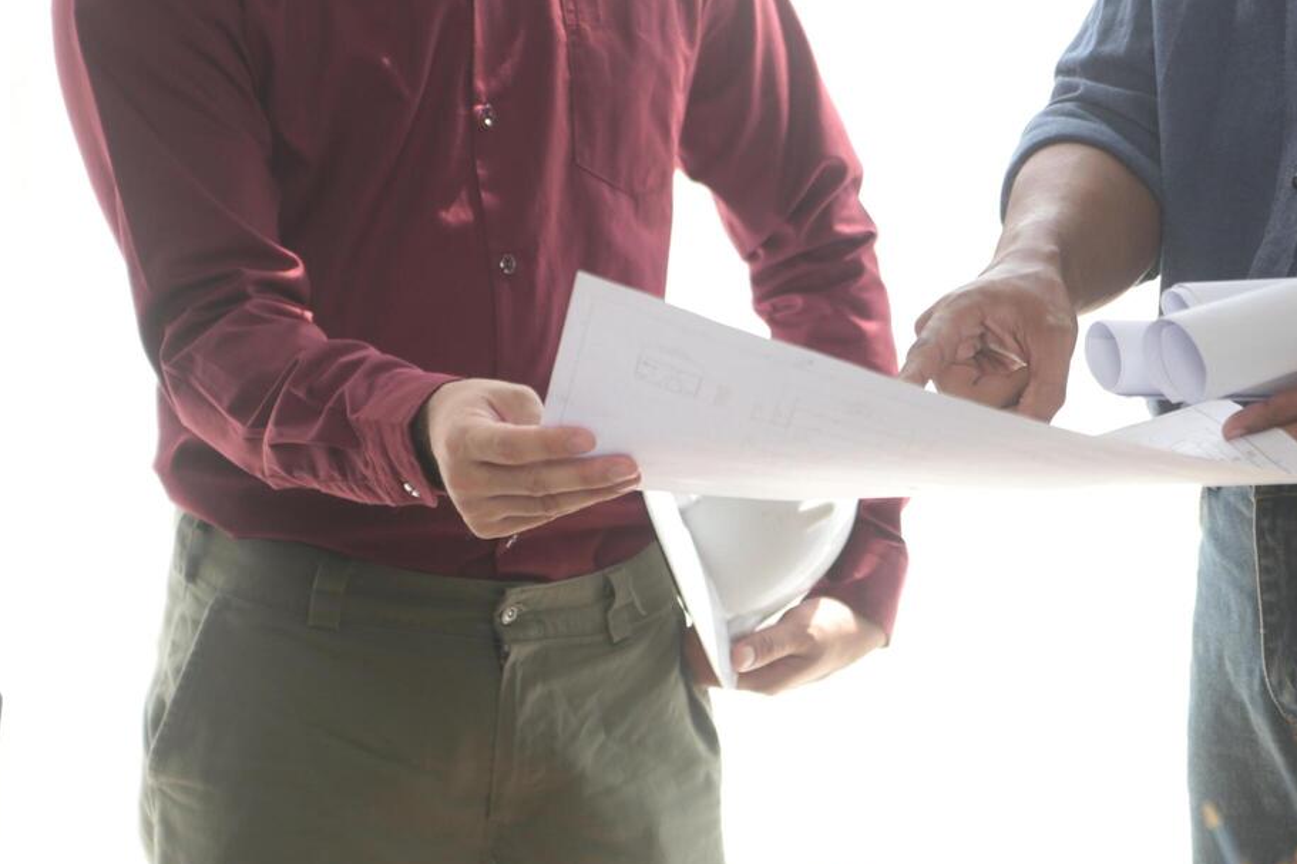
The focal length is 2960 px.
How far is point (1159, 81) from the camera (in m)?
1.990
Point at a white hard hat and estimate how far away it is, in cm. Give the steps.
Pixel: (745, 560)
Endpoints: (675, 582), (853, 523)
Apparent span = √((853 − 675)² + (582 − 523)²) = 188 px
Physical span ≈ 13.1 cm
Depth = focal length × physical span / apparent span = 2960 × 13.1 / 188 = 206.3 cm
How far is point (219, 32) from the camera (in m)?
2.014
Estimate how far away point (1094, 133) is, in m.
2.016
